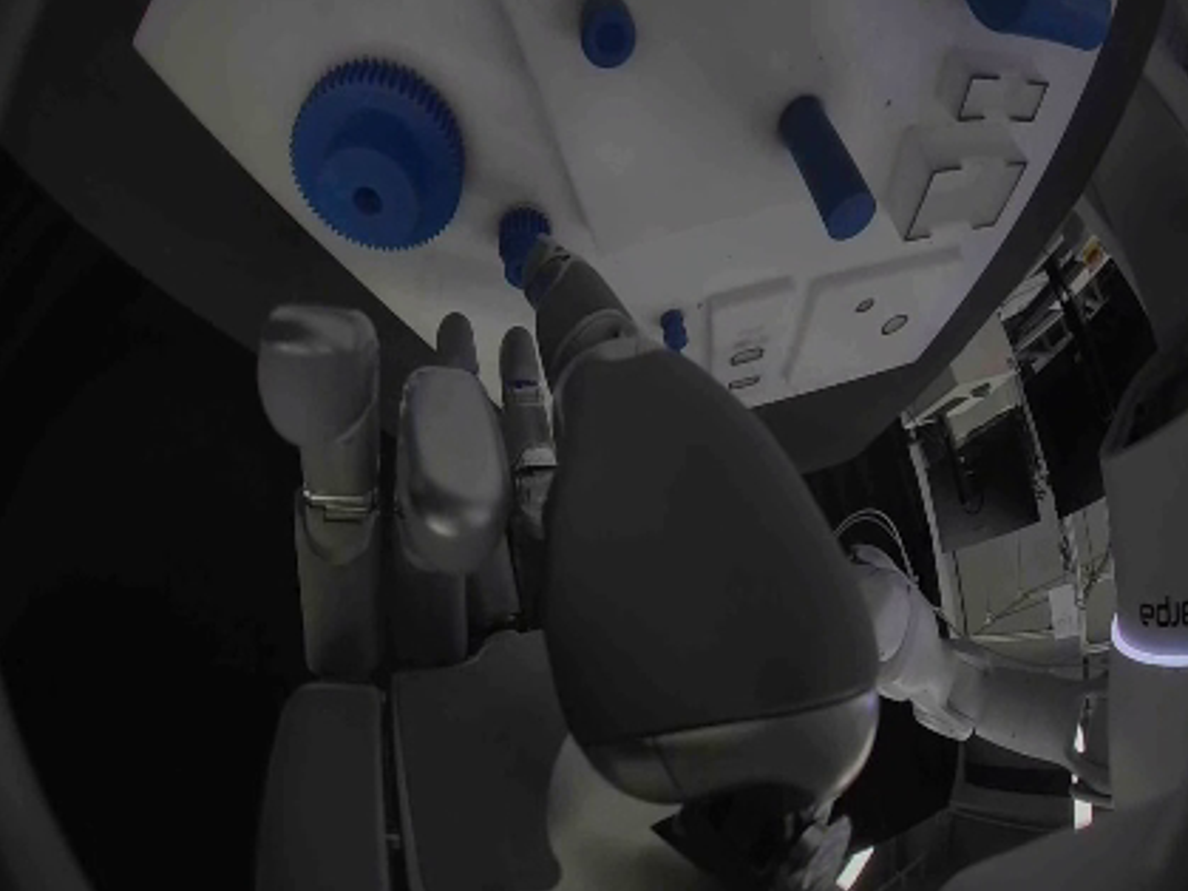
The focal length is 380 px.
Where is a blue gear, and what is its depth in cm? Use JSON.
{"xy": [378, 148], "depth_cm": 9.5}
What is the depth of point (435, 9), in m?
0.081
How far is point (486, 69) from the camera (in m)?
0.099
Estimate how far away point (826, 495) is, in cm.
125.7
